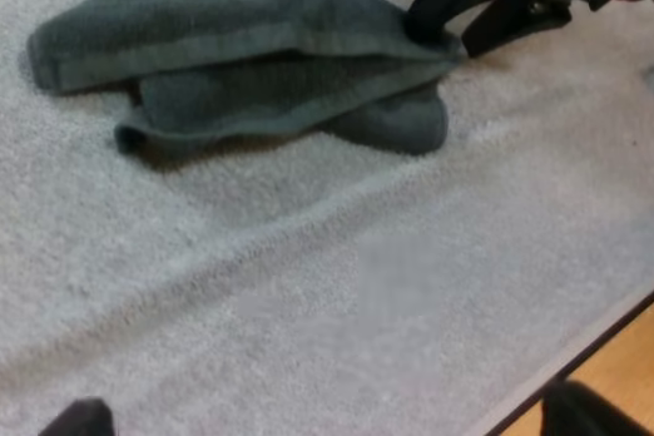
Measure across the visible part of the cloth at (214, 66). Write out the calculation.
Actual span ≈ 27.3 cm
Opposite edges: (29, 41), (438, 97)
Span in the image = sqrt((438 - 29)^2 + (97 - 41)^2) = 413 px
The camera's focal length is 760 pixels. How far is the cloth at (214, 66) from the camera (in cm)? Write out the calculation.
Depth = focal length * actual span / span in the image = 760 * 27.3 / 413 = 50.2 cm
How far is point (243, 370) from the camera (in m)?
0.399
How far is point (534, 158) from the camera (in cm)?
54.1
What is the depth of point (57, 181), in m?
0.414
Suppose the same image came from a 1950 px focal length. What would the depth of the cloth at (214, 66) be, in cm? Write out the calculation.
Depth = focal length * actual span / span in the image = 1950 * 27.3 / 413 = 128.9 cm
